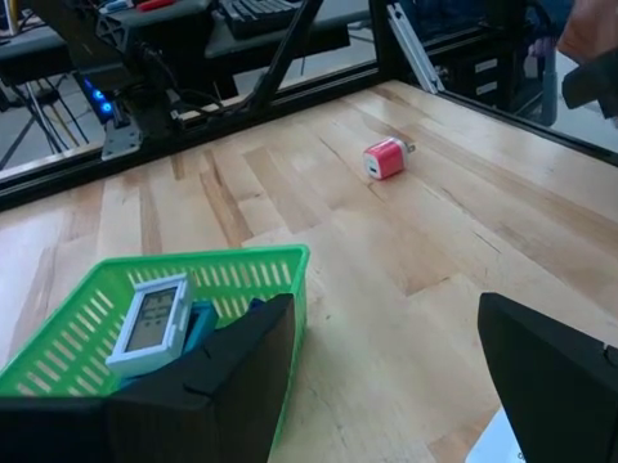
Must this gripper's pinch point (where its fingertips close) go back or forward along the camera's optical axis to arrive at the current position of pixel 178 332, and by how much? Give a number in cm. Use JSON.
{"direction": "forward", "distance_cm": 13.2}

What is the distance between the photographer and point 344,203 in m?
0.389

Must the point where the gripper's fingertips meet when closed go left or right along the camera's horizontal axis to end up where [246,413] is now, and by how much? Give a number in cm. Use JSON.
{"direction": "left", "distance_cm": 3.2}

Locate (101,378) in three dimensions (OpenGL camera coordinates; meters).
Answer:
(-0.129, -0.092, -0.272)

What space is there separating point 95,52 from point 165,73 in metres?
0.087

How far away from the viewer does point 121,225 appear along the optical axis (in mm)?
457

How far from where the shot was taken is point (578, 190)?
1.046 feet

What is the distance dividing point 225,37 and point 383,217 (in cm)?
68.8

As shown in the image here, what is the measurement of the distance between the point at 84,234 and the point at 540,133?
48.7 cm

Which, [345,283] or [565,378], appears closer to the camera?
[565,378]

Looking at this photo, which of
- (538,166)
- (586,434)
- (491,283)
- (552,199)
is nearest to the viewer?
(586,434)

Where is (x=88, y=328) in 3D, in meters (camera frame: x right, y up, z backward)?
(-0.137, -0.061, -0.273)

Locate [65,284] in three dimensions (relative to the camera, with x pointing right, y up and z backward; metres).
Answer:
(-0.215, -0.047, -0.390)

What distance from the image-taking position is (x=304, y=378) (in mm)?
244

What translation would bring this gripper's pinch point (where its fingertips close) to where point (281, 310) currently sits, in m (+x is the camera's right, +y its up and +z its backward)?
(-0.027, 0.003, 0.015)

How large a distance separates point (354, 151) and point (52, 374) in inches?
13.61

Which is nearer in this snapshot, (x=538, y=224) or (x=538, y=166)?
(x=538, y=224)

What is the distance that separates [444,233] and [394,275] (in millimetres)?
59

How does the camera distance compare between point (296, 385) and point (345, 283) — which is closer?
point (296, 385)

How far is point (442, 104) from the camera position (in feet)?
1.724

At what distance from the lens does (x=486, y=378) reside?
212 mm

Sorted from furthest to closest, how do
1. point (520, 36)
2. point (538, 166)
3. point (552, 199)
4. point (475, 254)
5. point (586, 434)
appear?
point (520, 36), point (538, 166), point (552, 199), point (475, 254), point (586, 434)

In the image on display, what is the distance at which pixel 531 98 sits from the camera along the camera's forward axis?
1.196 meters

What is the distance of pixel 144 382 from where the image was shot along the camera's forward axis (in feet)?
0.209

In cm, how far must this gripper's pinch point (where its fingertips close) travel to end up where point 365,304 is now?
17.5

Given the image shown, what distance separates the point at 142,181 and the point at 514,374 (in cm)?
52.5

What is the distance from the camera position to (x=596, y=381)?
2.32 inches
